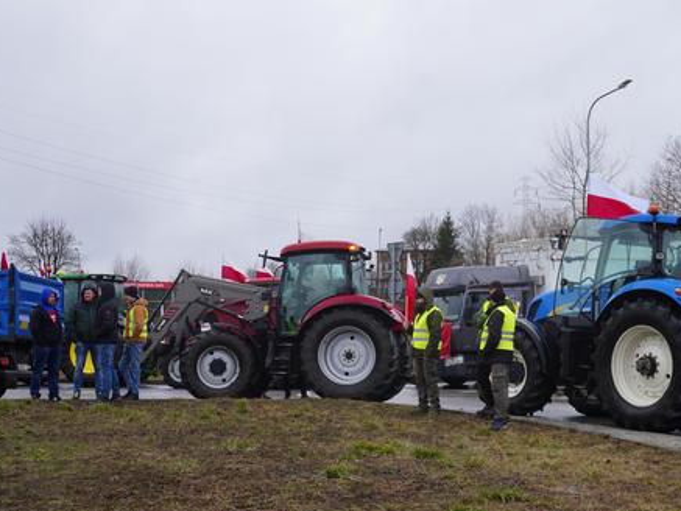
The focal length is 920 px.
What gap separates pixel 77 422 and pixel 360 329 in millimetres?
4575

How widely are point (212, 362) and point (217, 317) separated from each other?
121cm

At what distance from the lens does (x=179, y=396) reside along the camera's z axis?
55.0ft

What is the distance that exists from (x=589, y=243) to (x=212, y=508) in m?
7.88

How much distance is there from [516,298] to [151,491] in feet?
66.0

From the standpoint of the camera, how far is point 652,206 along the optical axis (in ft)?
38.3

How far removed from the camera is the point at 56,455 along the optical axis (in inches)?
320

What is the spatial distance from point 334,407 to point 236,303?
4050 mm

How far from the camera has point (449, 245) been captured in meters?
66.7

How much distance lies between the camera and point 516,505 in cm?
637

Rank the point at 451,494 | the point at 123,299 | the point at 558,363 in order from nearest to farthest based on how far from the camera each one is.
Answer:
the point at 451,494 → the point at 558,363 → the point at 123,299

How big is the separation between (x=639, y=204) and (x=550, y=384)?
2.69 m

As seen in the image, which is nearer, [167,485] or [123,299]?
[167,485]

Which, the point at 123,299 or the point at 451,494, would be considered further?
the point at 123,299

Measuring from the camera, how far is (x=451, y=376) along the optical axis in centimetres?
1969

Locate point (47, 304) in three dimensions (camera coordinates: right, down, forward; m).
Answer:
(-4.62, 0.78, 14.44)

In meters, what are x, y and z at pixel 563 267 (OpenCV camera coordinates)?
(3.10, 0.16, 12.79)

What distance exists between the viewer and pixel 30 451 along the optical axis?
835 centimetres

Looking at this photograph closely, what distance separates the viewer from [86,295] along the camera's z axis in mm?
14011

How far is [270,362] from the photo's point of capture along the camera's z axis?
46.5 ft

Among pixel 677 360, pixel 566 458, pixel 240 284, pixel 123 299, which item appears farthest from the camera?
pixel 123 299

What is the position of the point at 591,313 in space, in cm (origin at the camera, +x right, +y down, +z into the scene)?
(334, 78, 1224)
